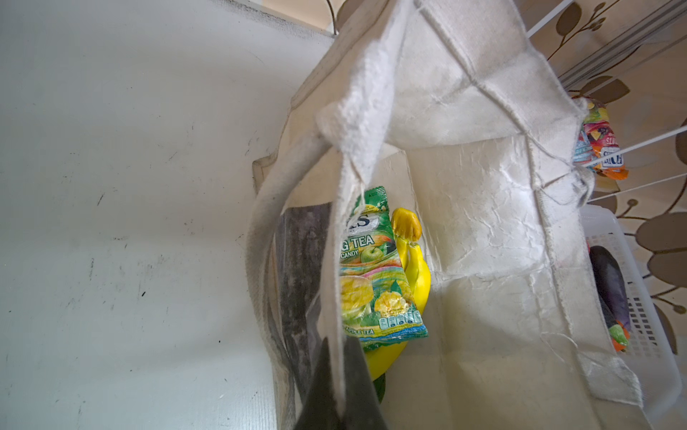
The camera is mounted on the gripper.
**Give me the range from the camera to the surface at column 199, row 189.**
12.0 inches

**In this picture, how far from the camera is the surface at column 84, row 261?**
9.5 inches

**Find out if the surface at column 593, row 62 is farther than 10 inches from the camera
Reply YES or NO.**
YES

